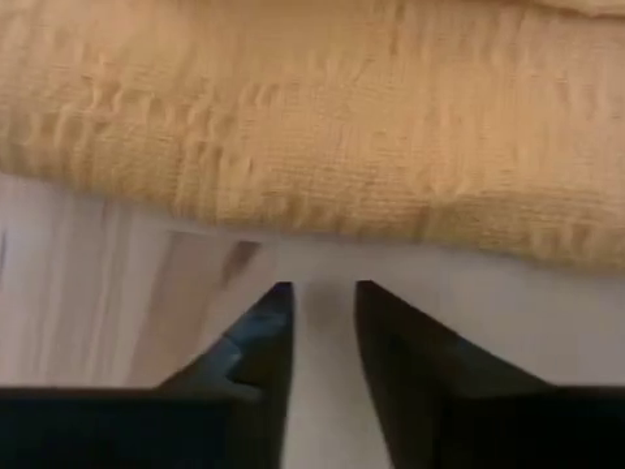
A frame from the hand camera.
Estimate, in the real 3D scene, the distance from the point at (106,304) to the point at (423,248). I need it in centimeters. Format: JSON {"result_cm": 8.8}
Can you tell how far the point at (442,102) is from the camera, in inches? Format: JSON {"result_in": 4.1}
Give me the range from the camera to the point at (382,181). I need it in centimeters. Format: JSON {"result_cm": 10.1}
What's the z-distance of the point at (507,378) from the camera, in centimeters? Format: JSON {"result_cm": 6.2}
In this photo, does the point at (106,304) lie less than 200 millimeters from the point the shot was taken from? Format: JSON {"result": true}
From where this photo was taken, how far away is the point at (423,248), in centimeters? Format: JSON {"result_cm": 11.0}
